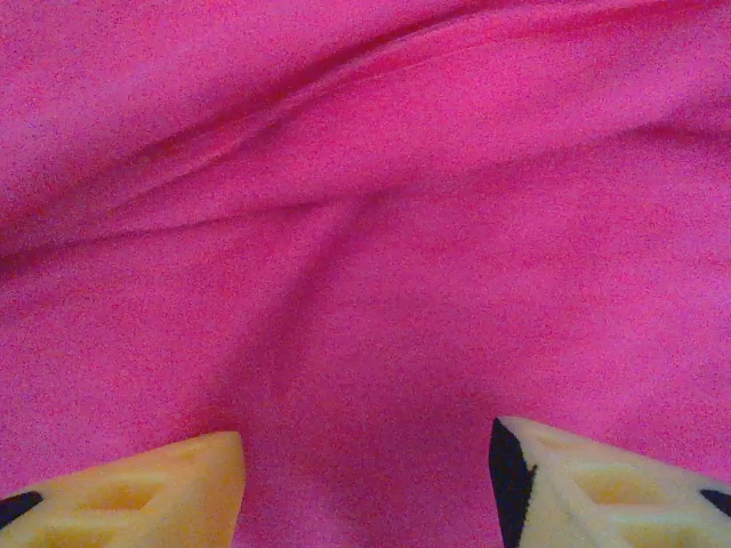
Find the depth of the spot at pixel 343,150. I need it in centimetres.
approximately 9.5 centimetres

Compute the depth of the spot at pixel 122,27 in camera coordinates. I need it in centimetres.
approximately 9.0 centimetres

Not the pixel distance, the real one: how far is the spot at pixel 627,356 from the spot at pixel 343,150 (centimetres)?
approximately 8.1 centimetres

